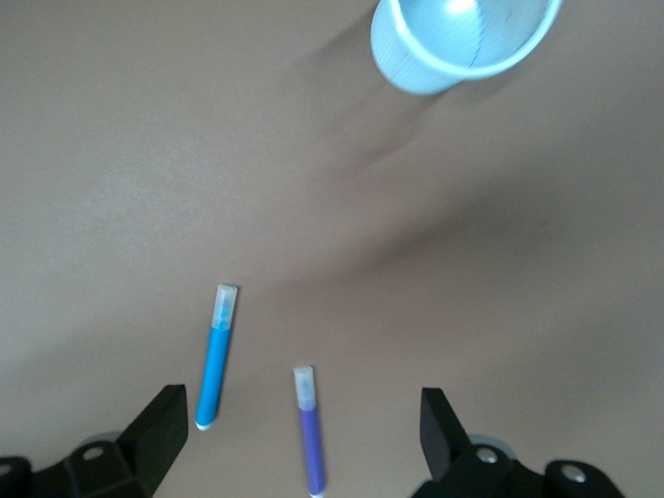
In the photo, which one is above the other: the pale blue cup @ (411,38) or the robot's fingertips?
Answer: the pale blue cup @ (411,38)
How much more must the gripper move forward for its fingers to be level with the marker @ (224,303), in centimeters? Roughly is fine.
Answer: 17 centimeters
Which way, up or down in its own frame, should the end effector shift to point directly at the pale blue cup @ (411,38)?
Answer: up
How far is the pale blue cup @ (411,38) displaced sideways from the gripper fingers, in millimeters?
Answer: right by 51 millimeters
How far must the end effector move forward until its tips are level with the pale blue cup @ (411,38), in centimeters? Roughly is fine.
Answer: 6 centimeters
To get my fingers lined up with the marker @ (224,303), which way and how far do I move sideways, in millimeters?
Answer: left by 78 millimeters
